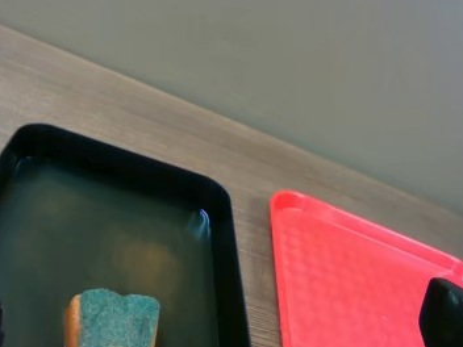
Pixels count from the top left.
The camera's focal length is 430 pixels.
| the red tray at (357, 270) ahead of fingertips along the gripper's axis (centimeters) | 26.8 |
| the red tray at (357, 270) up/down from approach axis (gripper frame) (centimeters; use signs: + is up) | -22.8 |
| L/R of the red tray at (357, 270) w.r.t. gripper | right |
